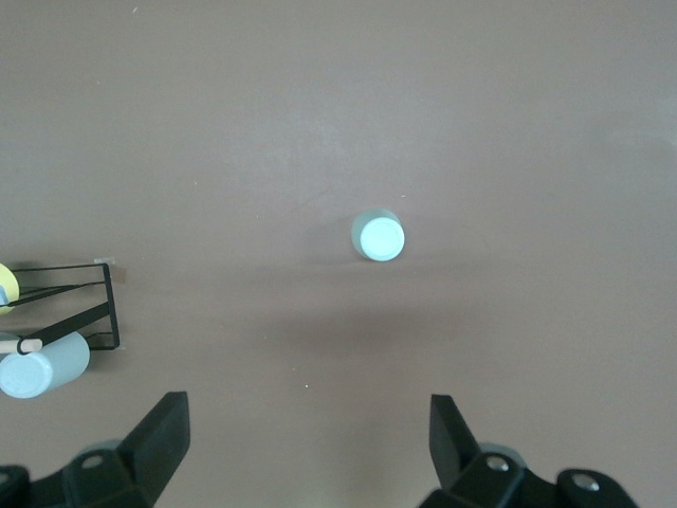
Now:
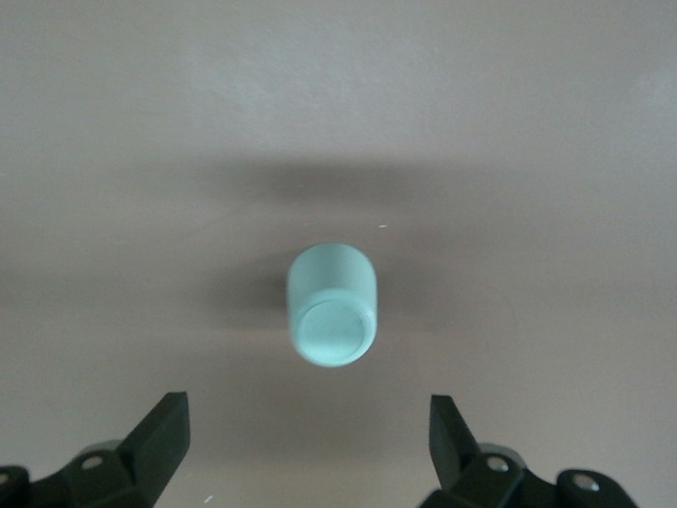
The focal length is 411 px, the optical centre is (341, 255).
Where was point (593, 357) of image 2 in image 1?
[540, 267]
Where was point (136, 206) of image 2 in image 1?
[268, 196]
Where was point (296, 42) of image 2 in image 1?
[349, 105]
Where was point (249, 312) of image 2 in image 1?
[330, 253]
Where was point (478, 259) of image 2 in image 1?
[458, 211]
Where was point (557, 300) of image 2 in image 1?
[510, 231]
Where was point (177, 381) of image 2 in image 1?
[289, 300]
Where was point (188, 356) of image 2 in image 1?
[296, 283]
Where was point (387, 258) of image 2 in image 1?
[406, 214]
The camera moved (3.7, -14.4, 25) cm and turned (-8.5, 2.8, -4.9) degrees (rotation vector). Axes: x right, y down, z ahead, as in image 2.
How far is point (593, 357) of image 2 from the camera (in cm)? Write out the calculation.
Same point in image 1: (540, 267)
Lens distortion: small
With the camera's turn undone = (540, 267) rotated by (8.5, -2.8, 4.9) degrees = (517, 222)
Parallax in y = 222 − 357 = -135 px
Pixels from centre = 222 − 255 = -33 px
Depth = (focal length × move down − pixels from centre × move ahead) / parallax = (411 × (-14.4) − (-33) × 25) / (-135) = (-5918.4 − (-825)) / (-135) = -5093.4 / (-135) = 37.7 cm
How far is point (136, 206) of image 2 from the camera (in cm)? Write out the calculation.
Same point in image 1: (268, 196)
Lens distortion: small
With the camera's turn undone = (268, 196) rotated by (8.5, -2.8, 4.9) degrees = (252, 124)
Parallax in x = 252 − 136 = 116 px
Pixels from centre = 252 − 341 = -89 px
Depth = (focal length × move right − pixels from centre × move ahead) / parallax = (411 × 3.7 − (-89) × 25) / 116 = (1520.7 − (-2225)) / 116 = 3745.7 / 116 = 32.3 cm
